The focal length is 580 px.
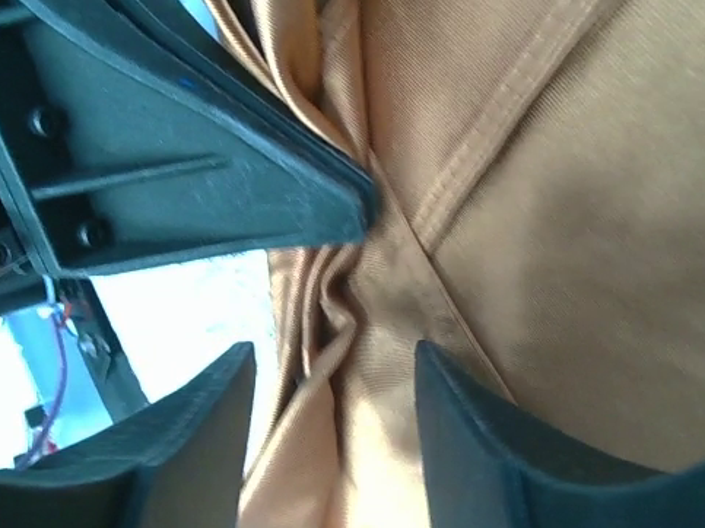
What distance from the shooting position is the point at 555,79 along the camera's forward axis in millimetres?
107

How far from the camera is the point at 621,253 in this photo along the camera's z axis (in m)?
0.107

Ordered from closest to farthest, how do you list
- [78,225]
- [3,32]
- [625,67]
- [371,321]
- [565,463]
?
[565,463] → [625,67] → [3,32] → [78,225] → [371,321]

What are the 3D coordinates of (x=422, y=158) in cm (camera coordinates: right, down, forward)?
(1.6, -2.5, 13.6)

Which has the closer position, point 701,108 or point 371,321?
point 701,108

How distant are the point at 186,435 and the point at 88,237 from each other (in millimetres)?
82

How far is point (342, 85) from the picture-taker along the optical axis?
137 millimetres

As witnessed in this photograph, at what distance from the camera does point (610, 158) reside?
104 mm

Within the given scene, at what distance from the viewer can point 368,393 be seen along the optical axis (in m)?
0.177

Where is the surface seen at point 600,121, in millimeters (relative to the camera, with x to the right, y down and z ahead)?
(44, -25, 103)

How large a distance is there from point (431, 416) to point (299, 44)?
86mm

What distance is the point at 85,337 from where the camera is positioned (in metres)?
0.429

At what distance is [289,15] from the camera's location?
0.402 ft

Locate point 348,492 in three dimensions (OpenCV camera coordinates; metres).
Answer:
(-0.002, 0.080, 0.199)

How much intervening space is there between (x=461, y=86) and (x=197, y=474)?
0.301ft

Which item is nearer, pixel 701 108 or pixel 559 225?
pixel 701 108

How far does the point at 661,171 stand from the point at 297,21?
79 mm

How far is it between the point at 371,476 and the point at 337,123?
0.374 ft

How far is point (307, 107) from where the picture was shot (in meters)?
0.134

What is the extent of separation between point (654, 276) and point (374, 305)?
0.078 meters

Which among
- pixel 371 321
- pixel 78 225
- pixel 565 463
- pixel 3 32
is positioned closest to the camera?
pixel 565 463

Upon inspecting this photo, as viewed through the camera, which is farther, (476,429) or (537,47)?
(537,47)

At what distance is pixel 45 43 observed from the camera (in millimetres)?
128
